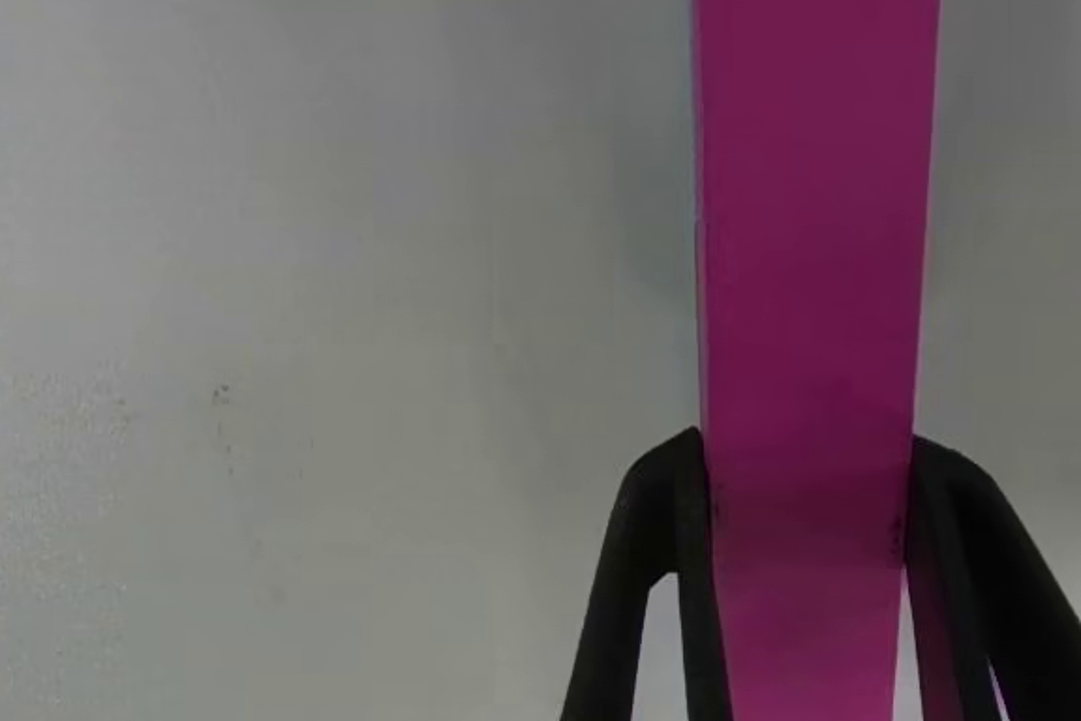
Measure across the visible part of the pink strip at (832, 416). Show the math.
True size ≈ 1.9 cm
Edge pixels: (704, 416), (913, 416)
Size in pixels = 913 - 704 = 209 px
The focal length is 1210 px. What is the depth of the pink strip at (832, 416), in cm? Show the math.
Distance = focal length * true size / size in pixels = 1210 * 1.9 / 209 = 11.0 cm
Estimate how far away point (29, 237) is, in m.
0.128
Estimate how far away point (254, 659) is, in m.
0.153
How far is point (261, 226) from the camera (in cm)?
12.8
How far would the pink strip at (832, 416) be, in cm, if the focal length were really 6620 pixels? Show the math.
Distance = focal length * true size / size in pixels = 6620 * 1.9 / 209 = 60.2 cm
